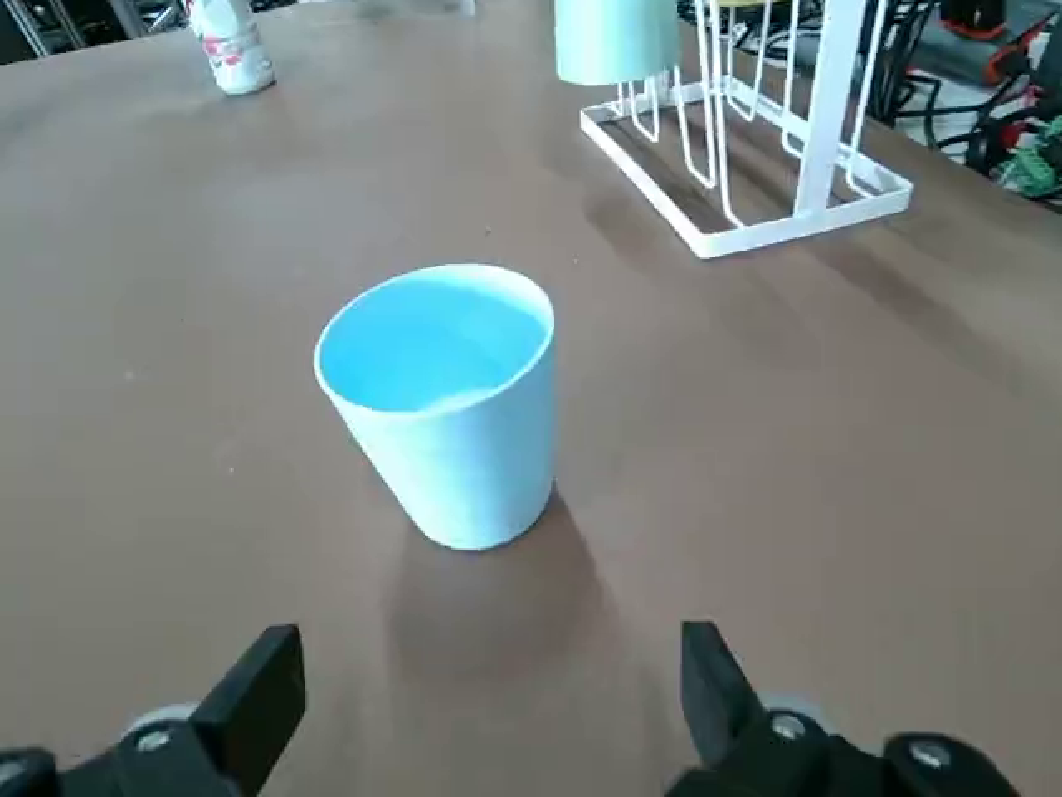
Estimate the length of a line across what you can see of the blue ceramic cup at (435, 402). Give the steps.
Real size ≈ 10.0 cm
Endpoints: (433, 268), (438, 544)
Size in pixels = √((438 - 433)² + (544 - 268)²) = 276 px
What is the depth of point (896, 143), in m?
0.431
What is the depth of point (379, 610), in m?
0.227
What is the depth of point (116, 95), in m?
0.770
